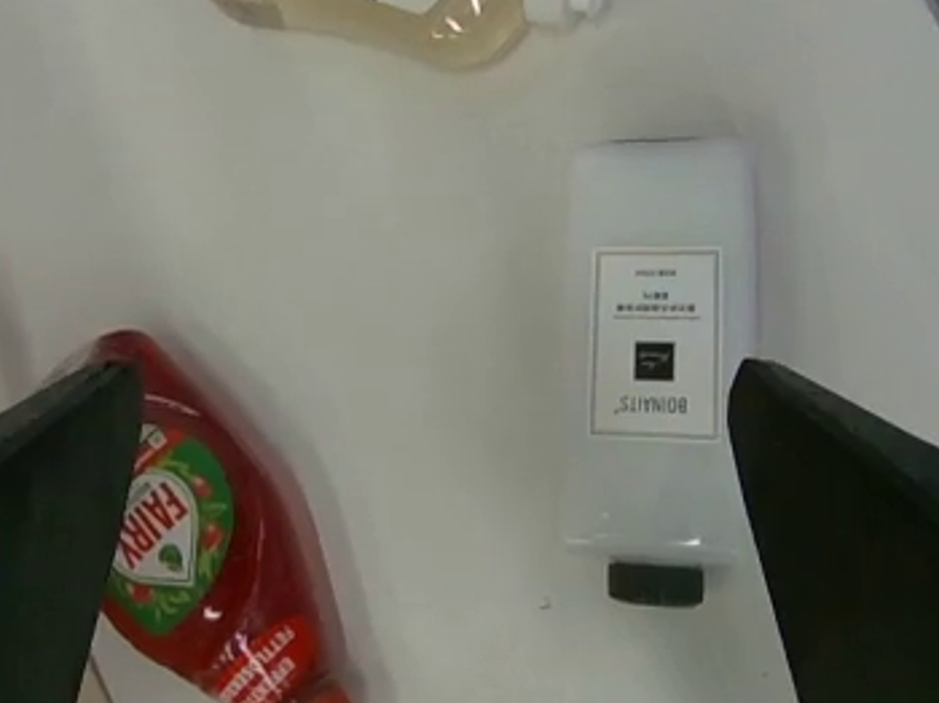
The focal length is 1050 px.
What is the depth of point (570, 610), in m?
0.42
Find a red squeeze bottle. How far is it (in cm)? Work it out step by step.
Location: (207, 594)
Edges: (123, 637), (283, 498)
Size in the image = √((283 − 123)² + (637 − 498)²) = 212 px
Physical size ≈ 8.7 cm
Distance from the camera = focal length × physical size / size in the image = 1050 × 8.7 / 212 = 43.1 cm
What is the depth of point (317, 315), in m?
0.49
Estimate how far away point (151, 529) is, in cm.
43.5
